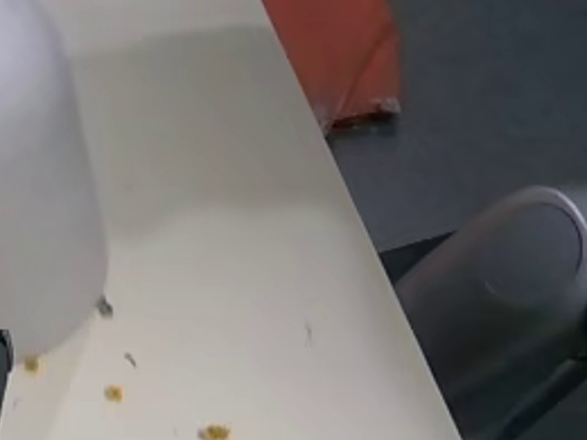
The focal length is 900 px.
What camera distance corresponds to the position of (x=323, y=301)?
0.297 metres

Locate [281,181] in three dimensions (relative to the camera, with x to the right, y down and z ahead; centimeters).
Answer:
(-0.5, -1.4, 32.7)

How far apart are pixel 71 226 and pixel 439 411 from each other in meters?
0.124

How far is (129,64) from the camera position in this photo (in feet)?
1.185

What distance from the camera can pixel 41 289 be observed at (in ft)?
0.845

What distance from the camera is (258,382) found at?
0.911ft

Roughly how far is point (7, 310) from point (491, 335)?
272mm

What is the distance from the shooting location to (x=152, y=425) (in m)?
0.268

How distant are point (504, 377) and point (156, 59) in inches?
9.32

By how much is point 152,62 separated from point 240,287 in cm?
11.4

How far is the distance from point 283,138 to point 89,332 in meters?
0.106

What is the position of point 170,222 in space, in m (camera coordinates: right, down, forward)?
(-0.044, 0.001, 0.314)

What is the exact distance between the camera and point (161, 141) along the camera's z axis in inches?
13.26

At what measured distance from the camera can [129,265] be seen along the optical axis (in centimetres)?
30.3

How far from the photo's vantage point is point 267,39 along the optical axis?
0.372m

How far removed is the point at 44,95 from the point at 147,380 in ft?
0.326

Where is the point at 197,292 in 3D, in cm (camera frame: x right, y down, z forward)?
(-3.3, 2.4, 29.7)

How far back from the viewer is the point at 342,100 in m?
1.212
